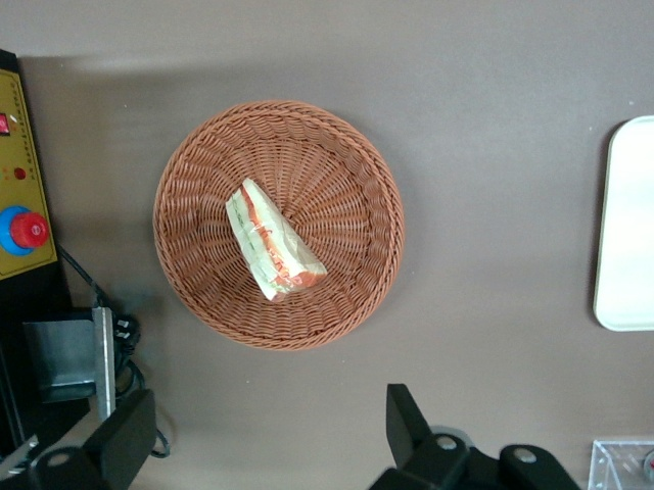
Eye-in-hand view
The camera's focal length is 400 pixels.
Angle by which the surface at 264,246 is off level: 38 degrees
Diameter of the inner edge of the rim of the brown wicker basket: 27 cm
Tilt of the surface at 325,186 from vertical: 82 degrees
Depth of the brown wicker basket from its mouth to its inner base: 4 cm
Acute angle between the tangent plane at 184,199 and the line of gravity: 32 degrees
